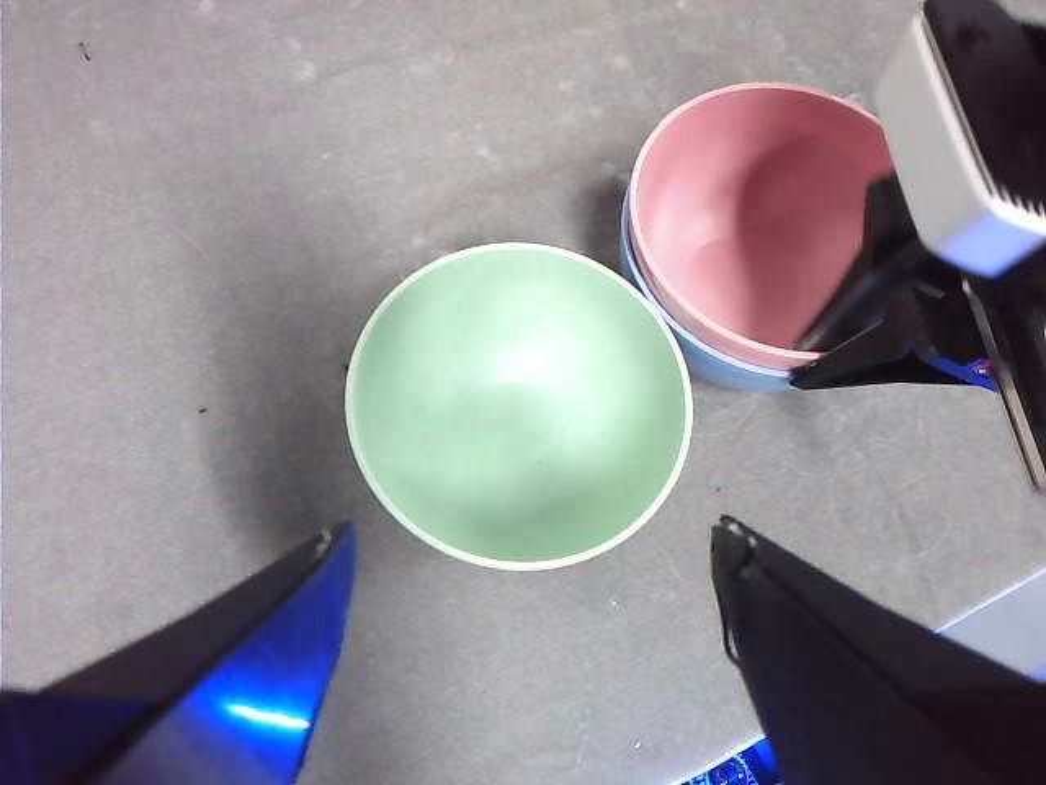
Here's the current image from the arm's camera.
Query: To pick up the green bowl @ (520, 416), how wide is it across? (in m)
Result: 0.148 meters
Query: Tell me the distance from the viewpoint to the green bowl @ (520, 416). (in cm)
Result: 39.2 centimeters
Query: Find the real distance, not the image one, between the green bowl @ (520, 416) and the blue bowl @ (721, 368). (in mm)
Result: 107 millimeters
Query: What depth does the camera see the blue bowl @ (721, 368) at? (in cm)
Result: 35.2 centimeters
